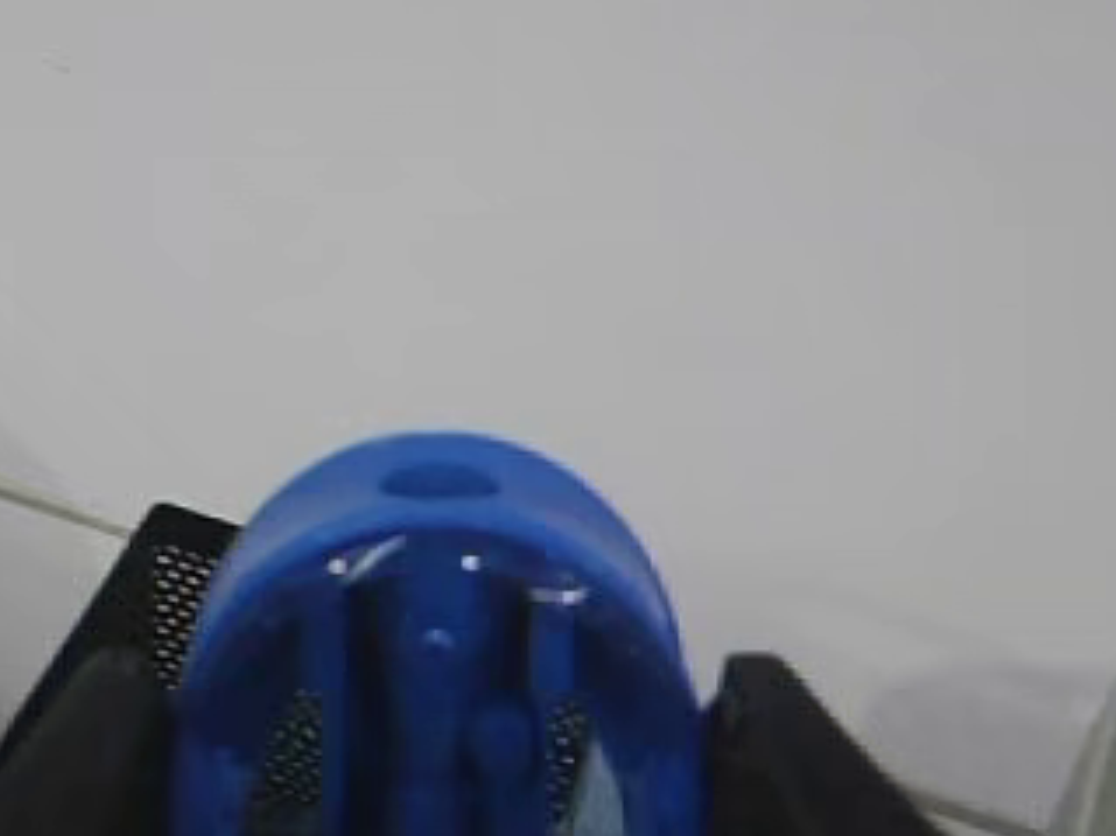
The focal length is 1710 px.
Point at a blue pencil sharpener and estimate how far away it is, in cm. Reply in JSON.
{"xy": [439, 708], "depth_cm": 11.1}
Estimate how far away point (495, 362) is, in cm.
45.1
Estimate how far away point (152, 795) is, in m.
0.10
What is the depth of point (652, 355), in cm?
45.9
